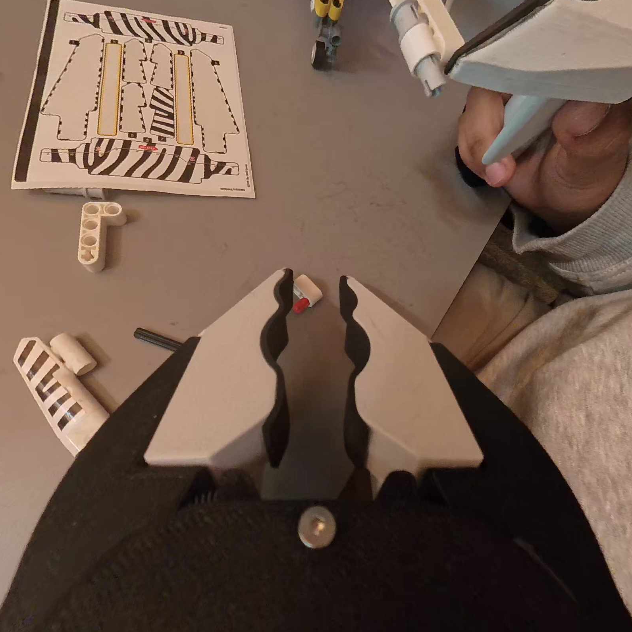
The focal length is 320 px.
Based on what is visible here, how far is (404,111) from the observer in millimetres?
227

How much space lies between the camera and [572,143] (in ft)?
0.41

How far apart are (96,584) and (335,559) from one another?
3.3cm

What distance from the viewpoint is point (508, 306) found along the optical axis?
0.857ft

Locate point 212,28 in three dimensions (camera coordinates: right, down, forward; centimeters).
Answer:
(-6.8, -19.3, 21.2)

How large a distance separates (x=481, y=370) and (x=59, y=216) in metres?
0.26

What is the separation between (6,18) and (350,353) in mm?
262

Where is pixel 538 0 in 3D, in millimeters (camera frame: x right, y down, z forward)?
(54, -76, 74)

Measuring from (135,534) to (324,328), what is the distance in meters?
0.11

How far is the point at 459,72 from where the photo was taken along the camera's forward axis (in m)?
0.08

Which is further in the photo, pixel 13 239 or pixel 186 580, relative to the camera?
pixel 13 239

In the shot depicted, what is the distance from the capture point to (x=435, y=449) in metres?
0.07

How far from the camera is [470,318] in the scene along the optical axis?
22.2 centimetres

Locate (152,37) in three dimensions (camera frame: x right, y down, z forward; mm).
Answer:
(-100, -172, 196)

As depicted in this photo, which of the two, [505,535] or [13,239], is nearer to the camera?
[505,535]

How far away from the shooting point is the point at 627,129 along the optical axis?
0.12 meters

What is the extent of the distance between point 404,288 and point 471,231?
6.9cm

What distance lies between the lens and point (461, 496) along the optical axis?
58 millimetres

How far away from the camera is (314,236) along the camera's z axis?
174 mm

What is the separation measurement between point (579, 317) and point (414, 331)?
20.6 centimetres
